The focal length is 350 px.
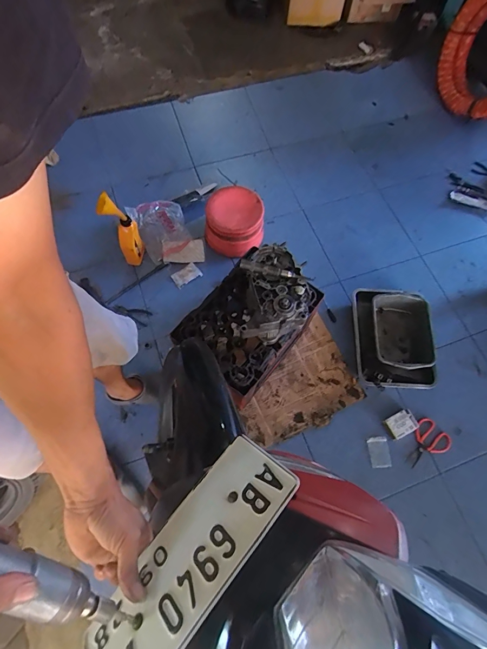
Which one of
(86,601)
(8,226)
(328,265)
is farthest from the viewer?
(328,265)

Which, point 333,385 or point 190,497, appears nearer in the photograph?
point 190,497

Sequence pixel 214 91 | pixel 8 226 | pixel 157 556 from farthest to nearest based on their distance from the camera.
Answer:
pixel 214 91
pixel 157 556
pixel 8 226

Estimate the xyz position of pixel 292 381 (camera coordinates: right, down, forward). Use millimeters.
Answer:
(190, 222, 1357)

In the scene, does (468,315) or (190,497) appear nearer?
(190,497)

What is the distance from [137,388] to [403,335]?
105.0cm

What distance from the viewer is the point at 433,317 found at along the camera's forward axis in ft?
5.045

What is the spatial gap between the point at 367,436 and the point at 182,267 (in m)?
1.028

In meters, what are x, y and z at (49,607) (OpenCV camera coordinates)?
(-0.160, 0.233, 0.287)

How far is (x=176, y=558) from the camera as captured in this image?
0.378 meters

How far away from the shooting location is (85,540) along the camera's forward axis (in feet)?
1.282

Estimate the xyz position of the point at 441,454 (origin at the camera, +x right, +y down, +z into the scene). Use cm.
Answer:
(71.6, 46.9, 126.3)

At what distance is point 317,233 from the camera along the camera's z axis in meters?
1.661

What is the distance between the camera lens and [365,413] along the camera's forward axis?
1.318 metres

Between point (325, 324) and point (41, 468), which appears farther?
point (325, 324)

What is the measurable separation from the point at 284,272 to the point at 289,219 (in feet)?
2.586

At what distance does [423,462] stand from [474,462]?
7.27 inches

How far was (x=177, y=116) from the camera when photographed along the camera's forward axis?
2.006 meters

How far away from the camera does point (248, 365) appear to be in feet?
3.532

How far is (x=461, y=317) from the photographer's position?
4.983 ft

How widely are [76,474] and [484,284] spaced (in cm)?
174.6

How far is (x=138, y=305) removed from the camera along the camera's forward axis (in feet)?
4.865

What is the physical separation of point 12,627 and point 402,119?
2.930 m
